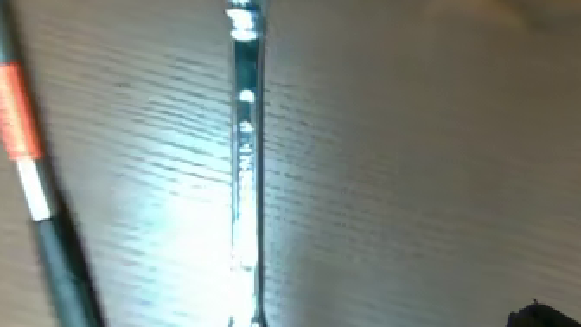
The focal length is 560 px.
Under 500 millimeters from the camera, the surface at (116,111)? (Y/N) -> Y
Give the range difference of the surface at (524,192) relative to the surface at (102,32). (in millimetres) -> 29
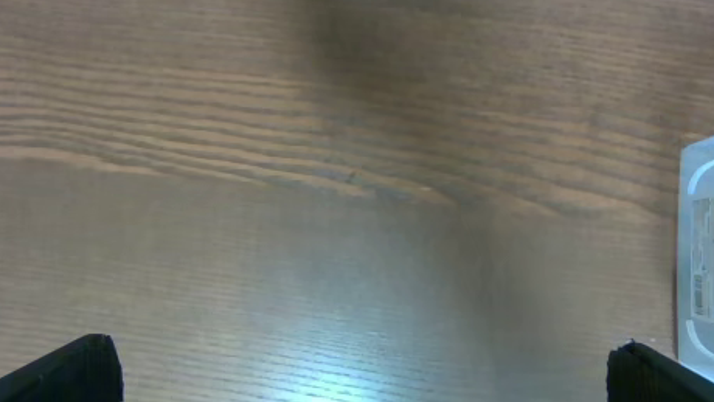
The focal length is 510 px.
Under 200 millimeters from the camera, the surface at (100,115)? (Y/N) -> N
